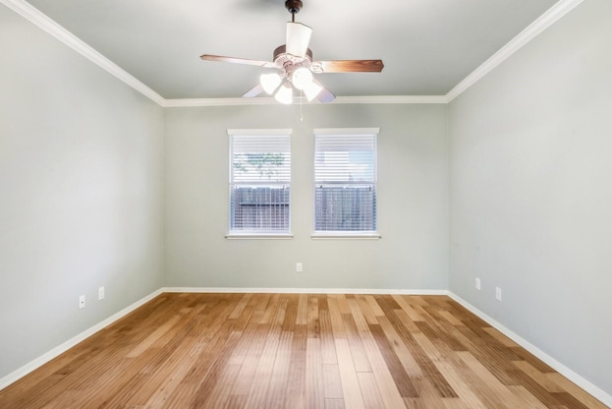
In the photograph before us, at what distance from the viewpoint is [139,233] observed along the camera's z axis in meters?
3.43

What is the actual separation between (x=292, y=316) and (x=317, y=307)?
0.39m

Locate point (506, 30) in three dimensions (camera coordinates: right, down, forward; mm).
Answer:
(1712, -1480, 2351)

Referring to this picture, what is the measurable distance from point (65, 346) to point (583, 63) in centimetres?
459

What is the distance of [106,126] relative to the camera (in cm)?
289

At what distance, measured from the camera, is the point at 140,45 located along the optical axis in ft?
8.48

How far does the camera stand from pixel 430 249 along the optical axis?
380 centimetres

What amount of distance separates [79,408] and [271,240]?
2.47 meters

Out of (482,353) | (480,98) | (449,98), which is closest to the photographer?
(482,353)

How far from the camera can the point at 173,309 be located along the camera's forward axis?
130 inches

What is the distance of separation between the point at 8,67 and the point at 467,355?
412 centimetres

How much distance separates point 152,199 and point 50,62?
70.5 inches

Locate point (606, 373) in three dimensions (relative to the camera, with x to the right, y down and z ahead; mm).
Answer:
(1907, 1069, 1738)

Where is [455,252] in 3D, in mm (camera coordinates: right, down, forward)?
(1971, 629, 3628)

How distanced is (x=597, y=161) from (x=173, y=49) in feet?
11.5

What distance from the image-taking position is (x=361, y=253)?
3830 millimetres

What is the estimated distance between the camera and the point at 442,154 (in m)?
3.80

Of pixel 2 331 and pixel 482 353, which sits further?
pixel 482 353

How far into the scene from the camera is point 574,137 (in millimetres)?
1966

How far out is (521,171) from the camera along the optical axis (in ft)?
8.10

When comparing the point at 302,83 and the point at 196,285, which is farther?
the point at 196,285

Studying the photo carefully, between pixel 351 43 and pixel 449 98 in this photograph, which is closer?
pixel 351 43

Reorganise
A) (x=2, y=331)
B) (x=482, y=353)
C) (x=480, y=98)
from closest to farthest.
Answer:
1. (x=2, y=331)
2. (x=482, y=353)
3. (x=480, y=98)
